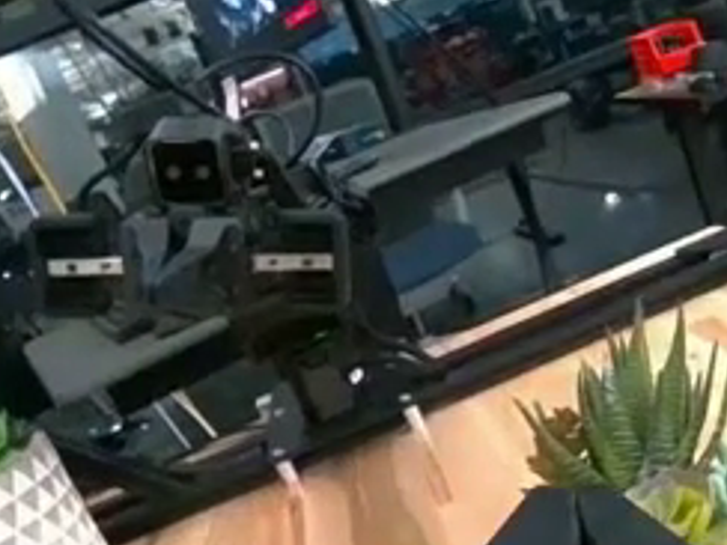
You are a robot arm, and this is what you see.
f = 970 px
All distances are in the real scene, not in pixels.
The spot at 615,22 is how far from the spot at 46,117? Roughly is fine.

214 cm.

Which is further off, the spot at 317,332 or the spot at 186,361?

The spot at 186,361.

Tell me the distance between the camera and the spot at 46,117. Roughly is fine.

364 cm.

